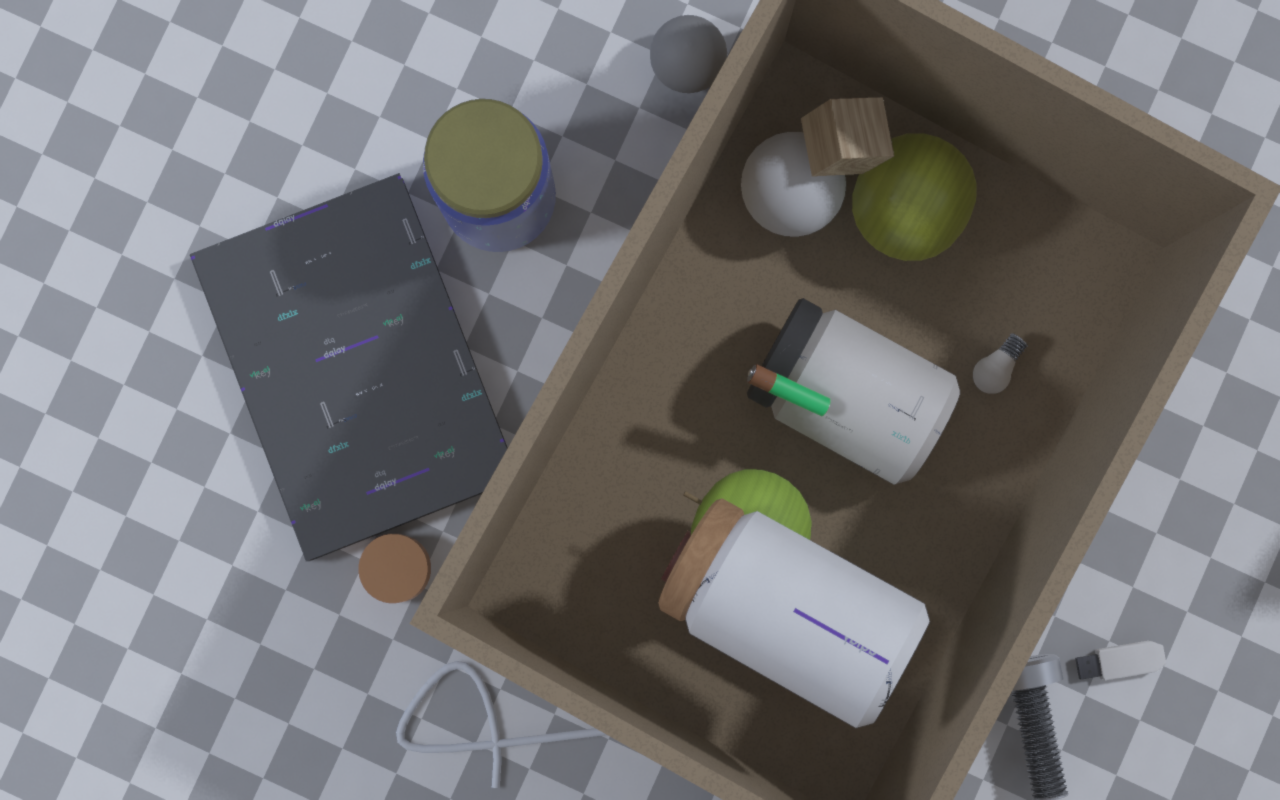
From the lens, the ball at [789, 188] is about 1057 millimeters away.
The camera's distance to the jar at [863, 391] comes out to 1038 millimeters.
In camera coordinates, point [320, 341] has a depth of 1094 millimeters.
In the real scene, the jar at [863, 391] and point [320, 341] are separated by 298 millimeters, point to point.
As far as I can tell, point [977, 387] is 1105 millimeters from the camera.
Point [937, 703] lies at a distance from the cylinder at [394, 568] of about 298 millimeters.
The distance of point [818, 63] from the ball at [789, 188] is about 100 millimeters.
